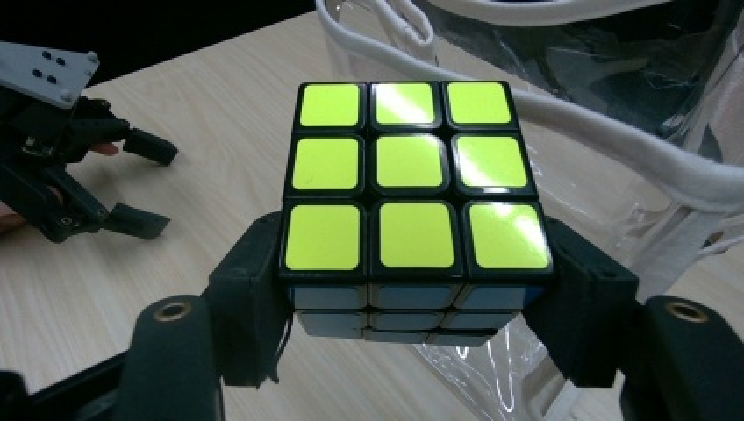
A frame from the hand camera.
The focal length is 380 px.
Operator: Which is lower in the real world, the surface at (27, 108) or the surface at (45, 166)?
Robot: the surface at (45, 166)
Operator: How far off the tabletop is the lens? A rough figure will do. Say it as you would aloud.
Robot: two hundred sixty millimetres
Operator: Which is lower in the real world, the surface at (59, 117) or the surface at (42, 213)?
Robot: the surface at (42, 213)
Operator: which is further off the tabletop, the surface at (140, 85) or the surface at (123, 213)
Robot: the surface at (123, 213)
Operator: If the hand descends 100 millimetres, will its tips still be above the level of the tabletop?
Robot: yes
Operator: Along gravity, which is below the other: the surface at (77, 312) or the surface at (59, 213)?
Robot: the surface at (77, 312)
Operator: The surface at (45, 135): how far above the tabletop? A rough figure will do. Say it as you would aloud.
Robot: ninety-three millimetres
